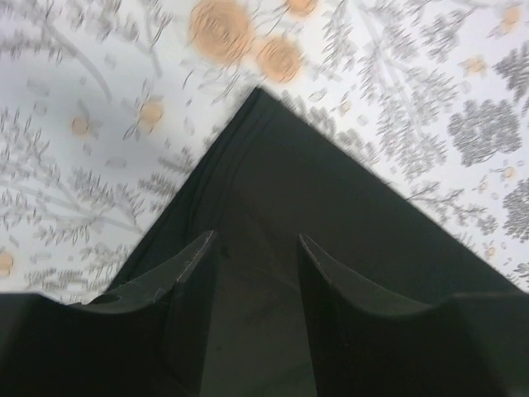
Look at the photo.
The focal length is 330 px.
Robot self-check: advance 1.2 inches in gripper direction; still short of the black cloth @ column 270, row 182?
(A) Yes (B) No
(A)
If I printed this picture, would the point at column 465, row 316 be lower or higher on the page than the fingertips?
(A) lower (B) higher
(A)
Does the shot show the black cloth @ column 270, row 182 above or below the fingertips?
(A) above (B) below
(A)
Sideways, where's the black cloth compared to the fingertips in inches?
right 0.4 inches
